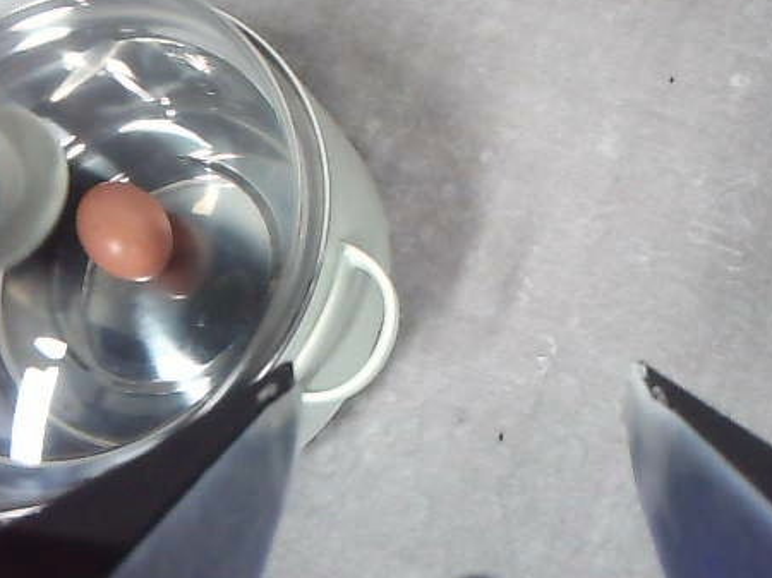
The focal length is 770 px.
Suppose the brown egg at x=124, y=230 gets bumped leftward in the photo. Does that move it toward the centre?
No.
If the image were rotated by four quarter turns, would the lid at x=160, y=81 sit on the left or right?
Left.
